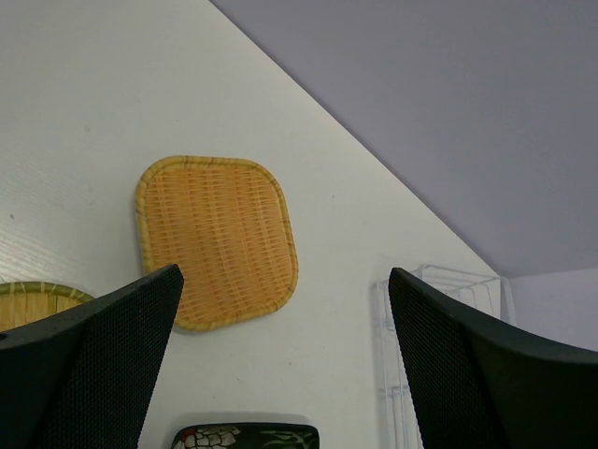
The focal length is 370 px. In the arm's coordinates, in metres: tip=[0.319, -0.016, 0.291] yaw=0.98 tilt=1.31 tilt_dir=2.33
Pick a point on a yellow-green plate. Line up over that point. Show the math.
Yellow-green plate: at (37, 301)
Spot straight below the gripper: (110, 318)
Offset right in the picture ≈ -0.063 m
Offset up in the picture ≈ 0.007 m
Picture right, in the arm's axes = (cos(yaw), sin(yaw)) = (cos(0.98), sin(0.98)) = (0.557, 0.830)
Picture up, in the arm's axes = (-sin(yaw), cos(yaw)) = (-0.830, 0.557)
Move = offset right · picture right + offset up · picture up = -0.063 · (0.557, 0.830) + 0.007 · (-0.830, 0.557) = (-0.041, -0.048) m
Target = tip + move = (0.319, -0.016) + (-0.041, -0.048) = (0.278, -0.064) m
Distance to move = √((-0.041)² + (-0.048)²) = 0.063 m
Lined up before moving (within 0.02 m)? 0.063 ≥ 0.02, so no
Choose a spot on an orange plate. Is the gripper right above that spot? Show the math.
Orange plate: at (215, 238)
Spot straight below the gripper: (110, 318)
Offset right in the picture ≈ 0.098 m
Offset up in the picture ≈ 0.100 m
Picture right, in the arm's axes = (cos(yaw), sin(yaw)) = (cos(0.98), sin(0.98)) = (0.557, 0.830)
Picture up, in the arm's axes = (-sin(yaw), cos(yaw)) = (-0.830, 0.557)
Move = offset right · picture right + offset up · picture up = 0.098 · (0.557, 0.830) + 0.100 · (-0.830, 0.557) = (-0.028, 0.137) m
Target = tip + move = (0.319, -0.016) + (-0.028, 0.137) = (0.291, 0.121) m
Distance to move = √((-0.028)² + 0.137²) = 0.140 m
Lined up (within 0.02 m)? 0.140 ≥ 0.02, so no
